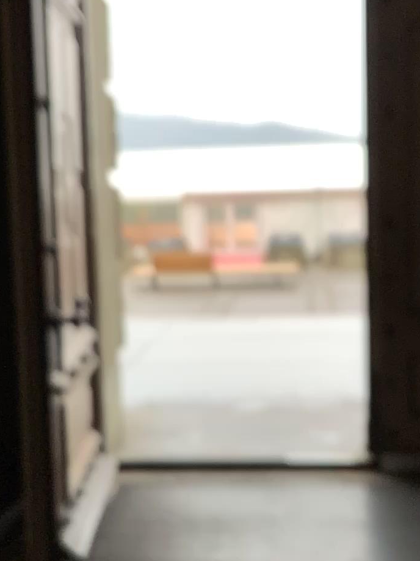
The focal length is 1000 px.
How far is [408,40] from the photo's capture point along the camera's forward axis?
15.5ft

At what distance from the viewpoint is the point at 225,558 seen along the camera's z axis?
381cm

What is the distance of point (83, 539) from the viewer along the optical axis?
403cm

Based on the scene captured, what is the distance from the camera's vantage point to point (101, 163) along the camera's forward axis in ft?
15.8

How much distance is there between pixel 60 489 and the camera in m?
3.95

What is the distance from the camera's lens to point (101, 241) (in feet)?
16.0

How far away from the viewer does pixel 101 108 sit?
482cm
